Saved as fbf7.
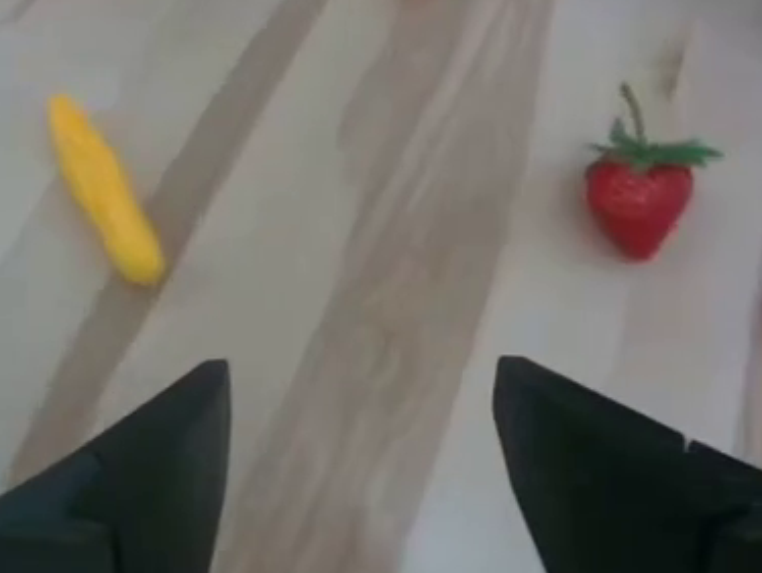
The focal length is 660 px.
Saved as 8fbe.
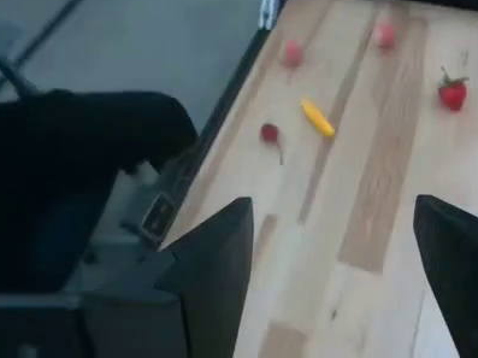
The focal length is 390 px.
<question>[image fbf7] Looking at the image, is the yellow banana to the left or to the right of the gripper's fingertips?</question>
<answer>left</answer>
